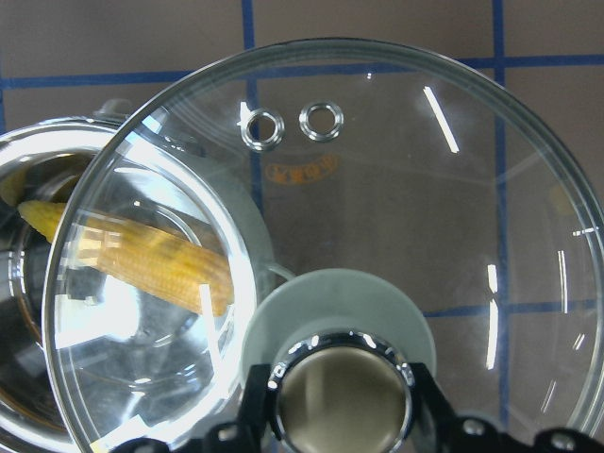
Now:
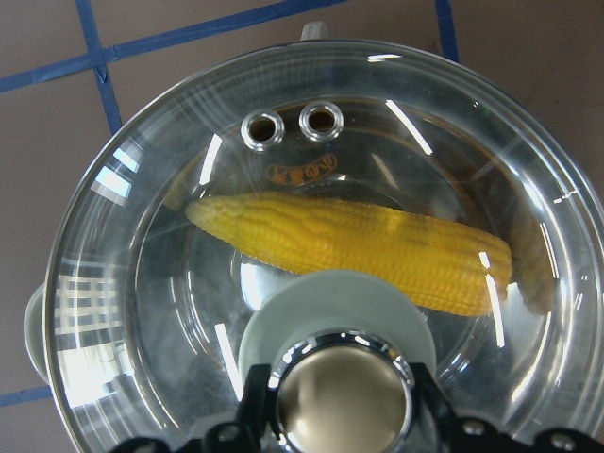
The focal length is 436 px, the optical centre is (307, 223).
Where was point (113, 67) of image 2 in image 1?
[7, 93]
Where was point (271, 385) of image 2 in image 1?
moved
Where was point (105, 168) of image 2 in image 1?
out of view
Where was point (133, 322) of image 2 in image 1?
out of view
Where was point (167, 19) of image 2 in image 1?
[53, 67]
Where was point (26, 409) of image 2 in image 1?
out of view
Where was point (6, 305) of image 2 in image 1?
out of view
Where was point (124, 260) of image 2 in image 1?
out of view
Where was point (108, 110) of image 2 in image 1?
out of view
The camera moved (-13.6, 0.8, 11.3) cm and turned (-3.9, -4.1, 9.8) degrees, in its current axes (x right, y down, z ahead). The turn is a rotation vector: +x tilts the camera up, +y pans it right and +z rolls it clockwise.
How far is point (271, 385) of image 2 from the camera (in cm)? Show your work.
Same point in image 1: it moved, so can't triangulate
Depth by eye ≈ 13.6 cm
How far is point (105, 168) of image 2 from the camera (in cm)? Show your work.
Same point in image 1: out of view, so can't triangulate
Depth by eye ≈ 18.7 cm
